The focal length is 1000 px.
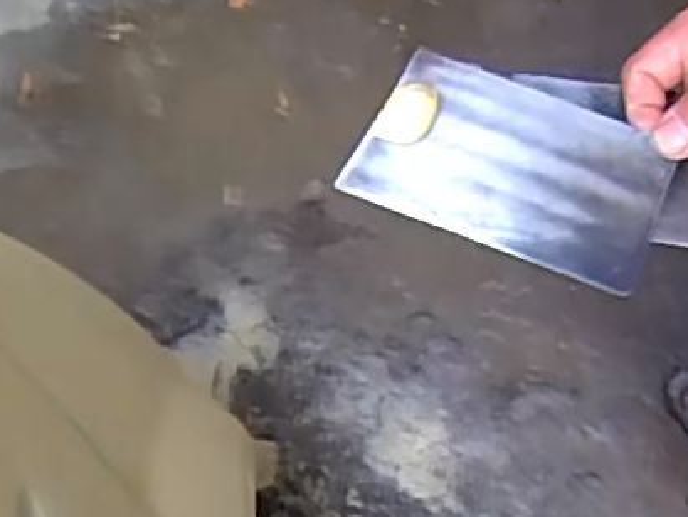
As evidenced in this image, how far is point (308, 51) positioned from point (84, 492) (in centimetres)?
115.1

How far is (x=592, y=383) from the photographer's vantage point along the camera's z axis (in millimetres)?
1369

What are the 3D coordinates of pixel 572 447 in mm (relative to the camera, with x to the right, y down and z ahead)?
(315, 260, 1347)

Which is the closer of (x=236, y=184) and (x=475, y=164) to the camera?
(x=475, y=164)

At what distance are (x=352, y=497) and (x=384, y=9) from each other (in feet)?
2.578

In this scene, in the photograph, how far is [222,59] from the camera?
168.0cm

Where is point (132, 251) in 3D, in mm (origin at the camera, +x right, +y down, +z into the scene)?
(-317, -9, 1583)

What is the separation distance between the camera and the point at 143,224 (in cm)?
160.2

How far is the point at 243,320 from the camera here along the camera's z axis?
1522mm

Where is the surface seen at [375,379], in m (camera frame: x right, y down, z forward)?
(0.047, 0.173, 1.435)

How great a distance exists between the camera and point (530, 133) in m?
0.444

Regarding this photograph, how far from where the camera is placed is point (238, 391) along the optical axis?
1.471 m

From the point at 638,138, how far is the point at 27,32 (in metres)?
1.534

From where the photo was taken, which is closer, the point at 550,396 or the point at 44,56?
the point at 550,396

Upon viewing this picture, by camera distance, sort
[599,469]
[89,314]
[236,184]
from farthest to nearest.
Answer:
[236,184] → [599,469] → [89,314]

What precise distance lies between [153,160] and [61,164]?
136 mm

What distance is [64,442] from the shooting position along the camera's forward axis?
2.013 feet

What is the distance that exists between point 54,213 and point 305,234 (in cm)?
38.0

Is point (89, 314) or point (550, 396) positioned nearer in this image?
point (89, 314)

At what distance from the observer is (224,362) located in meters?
1.499

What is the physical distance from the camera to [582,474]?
1.332m

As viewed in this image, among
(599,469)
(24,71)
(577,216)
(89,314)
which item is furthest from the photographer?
(24,71)

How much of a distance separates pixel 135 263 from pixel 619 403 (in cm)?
75.2
